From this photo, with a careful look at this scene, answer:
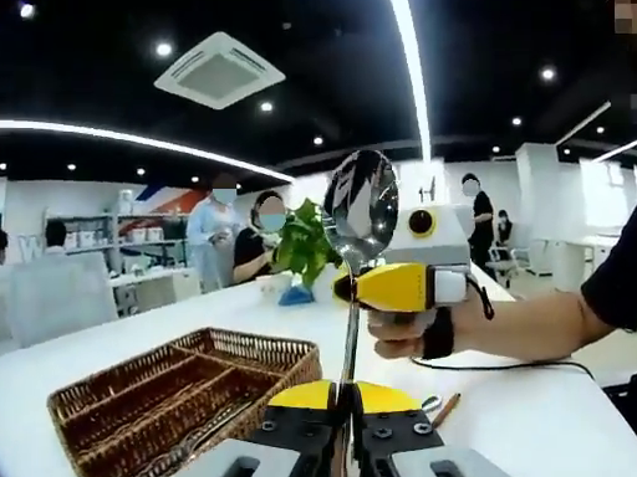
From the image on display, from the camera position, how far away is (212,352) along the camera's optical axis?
1.413ft

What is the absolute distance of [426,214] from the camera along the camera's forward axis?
0.217 meters

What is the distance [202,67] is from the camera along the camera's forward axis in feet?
5.728

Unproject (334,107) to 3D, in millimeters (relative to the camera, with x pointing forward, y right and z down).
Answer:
(3346, 177, -1835)

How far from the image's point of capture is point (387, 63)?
7.601 feet

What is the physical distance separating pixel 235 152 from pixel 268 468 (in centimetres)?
499.4

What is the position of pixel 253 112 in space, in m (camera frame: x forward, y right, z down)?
(3.293, -0.942, -1.756)

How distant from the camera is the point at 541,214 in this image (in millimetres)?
3069

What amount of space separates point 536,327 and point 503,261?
10.322ft

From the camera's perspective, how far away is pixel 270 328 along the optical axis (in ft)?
1.927

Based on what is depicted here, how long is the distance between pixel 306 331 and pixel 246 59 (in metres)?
2.215

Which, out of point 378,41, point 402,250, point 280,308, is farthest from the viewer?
point 378,41

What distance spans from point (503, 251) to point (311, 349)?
3267 millimetres

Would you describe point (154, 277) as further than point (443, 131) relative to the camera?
No

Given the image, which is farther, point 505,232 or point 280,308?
point 505,232

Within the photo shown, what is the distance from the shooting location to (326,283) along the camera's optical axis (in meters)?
0.767

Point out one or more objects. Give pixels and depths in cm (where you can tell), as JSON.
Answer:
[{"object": "spoon", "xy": [361, 211]}, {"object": "small plant", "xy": [302, 250], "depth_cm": 73.7}, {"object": "wicker tray", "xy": [183, 405], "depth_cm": 21.2}, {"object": "table", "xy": [533, 429], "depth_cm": 13.5}]

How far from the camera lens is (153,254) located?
4292 millimetres
